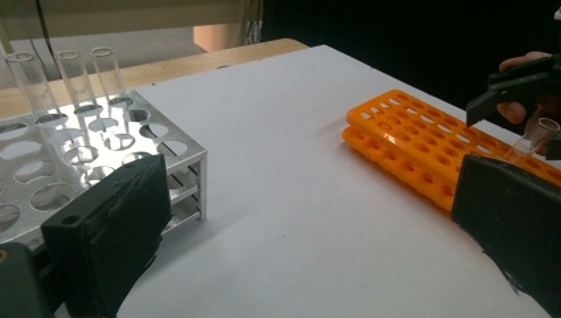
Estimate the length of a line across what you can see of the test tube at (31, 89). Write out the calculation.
Actual size ≈ 1.5 cm
Endpoints: (23, 93), (46, 82)
Size in the image = sqrt((46 - 23)^2 + (93 - 82)^2) = 25 px
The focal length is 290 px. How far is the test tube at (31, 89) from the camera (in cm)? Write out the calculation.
Distance from the camera = focal length * actual size / size in the image = 290 * 1.5 / 25 = 17.4 cm
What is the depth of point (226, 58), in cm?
54.4
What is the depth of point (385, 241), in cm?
25.7
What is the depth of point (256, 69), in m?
0.482
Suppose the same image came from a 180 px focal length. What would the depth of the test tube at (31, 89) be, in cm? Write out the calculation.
Distance from the camera = focal length * actual size / size in the image = 180 * 1.5 / 25 = 10.8 cm
